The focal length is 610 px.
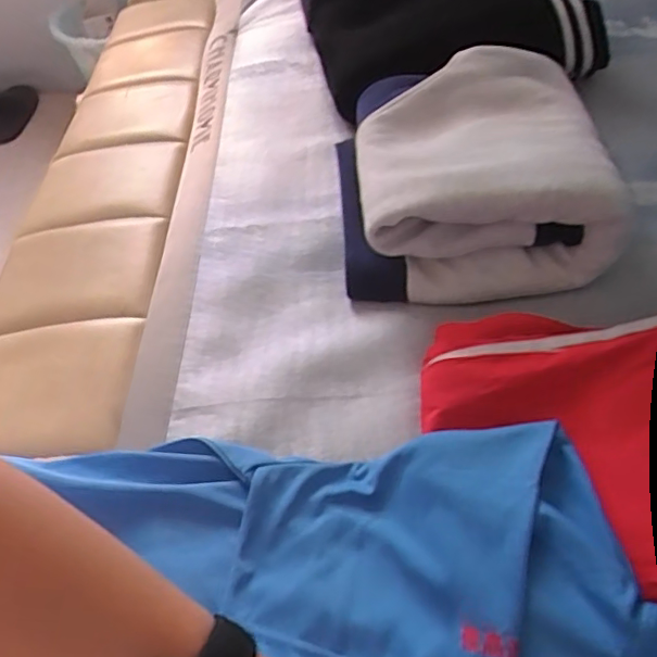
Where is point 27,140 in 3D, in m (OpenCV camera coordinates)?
(-0.825, -0.515, 1.659)

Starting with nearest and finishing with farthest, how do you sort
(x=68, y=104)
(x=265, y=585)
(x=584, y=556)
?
(x=584, y=556) → (x=265, y=585) → (x=68, y=104)

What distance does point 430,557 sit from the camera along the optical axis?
389 mm

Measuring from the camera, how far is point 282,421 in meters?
0.494

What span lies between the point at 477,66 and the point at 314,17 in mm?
351

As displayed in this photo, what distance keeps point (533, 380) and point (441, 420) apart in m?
0.073

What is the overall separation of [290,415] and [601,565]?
0.249 meters

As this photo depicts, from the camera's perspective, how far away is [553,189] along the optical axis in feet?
1.580

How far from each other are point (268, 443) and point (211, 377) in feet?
0.287

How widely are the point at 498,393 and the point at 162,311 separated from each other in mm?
351

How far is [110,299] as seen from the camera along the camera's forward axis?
0.641 m

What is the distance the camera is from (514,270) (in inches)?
21.06

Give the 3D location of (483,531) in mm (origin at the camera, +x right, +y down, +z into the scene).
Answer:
(97, 127, 378)

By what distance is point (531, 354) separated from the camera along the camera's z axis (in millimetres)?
455

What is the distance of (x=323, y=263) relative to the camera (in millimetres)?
601

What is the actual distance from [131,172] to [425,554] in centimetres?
62.1

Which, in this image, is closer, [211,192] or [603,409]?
[603,409]

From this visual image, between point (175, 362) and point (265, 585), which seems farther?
point (175, 362)

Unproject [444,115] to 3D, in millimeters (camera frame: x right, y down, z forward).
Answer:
(116, -213, 605)

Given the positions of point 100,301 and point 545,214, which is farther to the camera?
point 100,301

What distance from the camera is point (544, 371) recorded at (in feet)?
1.454

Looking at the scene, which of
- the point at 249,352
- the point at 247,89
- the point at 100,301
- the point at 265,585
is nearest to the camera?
the point at 265,585

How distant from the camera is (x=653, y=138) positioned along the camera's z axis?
2.120ft
